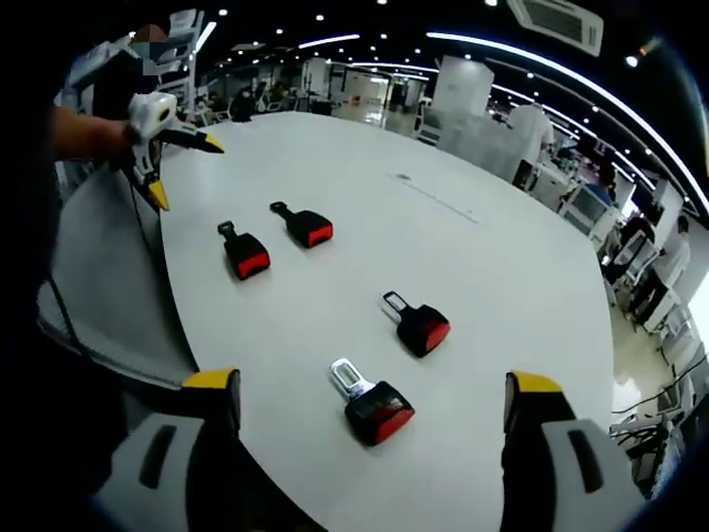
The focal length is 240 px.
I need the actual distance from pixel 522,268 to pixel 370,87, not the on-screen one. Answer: 5.529 m
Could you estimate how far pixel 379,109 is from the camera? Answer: 4.331 m
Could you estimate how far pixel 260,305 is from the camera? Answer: 0.262 m
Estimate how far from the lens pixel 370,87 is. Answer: 4.064 m
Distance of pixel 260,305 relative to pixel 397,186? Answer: 0.452 m
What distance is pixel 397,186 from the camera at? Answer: 0.568 m
